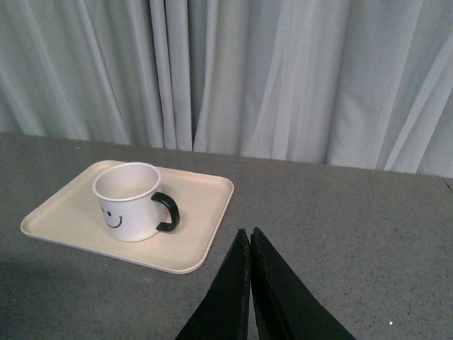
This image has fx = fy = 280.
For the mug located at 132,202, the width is 8.4cm.
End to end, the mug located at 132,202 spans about 11.9cm.
